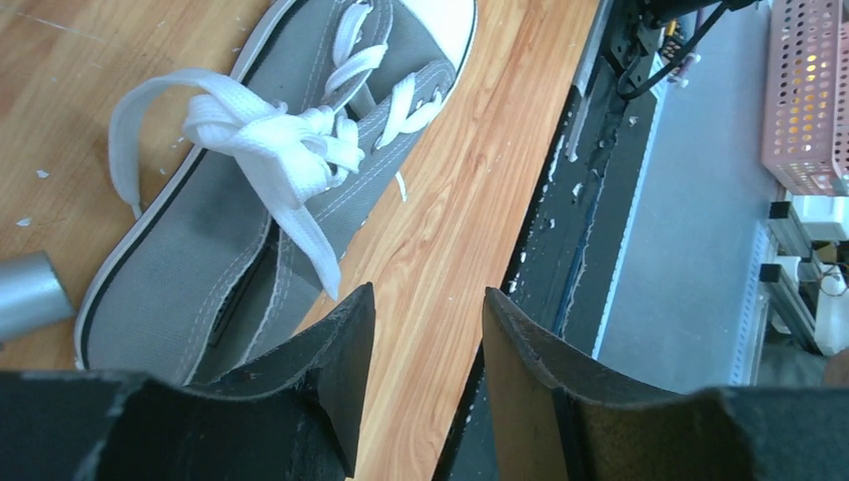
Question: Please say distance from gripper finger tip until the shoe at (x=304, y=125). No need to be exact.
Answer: Roughly 3 inches

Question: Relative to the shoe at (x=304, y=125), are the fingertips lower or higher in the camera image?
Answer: Lower

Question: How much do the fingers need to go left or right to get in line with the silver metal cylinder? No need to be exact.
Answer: 5 inches left

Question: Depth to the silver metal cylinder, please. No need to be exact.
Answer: Roughly 5 inches

